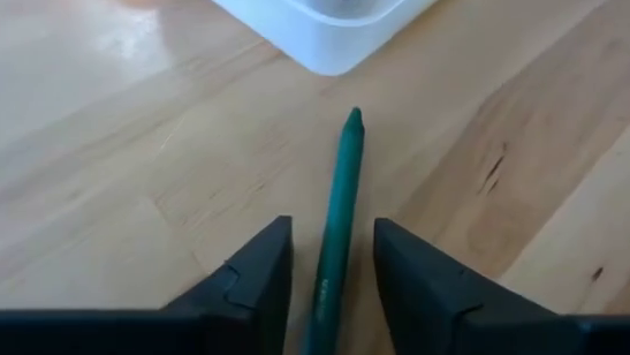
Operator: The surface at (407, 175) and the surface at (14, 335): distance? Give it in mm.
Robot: Around 96 millimeters.
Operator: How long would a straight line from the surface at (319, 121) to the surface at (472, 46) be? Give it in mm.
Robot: Around 72 millimeters.
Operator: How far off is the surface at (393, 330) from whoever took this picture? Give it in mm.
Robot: Around 93 millimeters.
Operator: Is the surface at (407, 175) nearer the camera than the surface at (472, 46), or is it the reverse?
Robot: The surface at (407, 175).
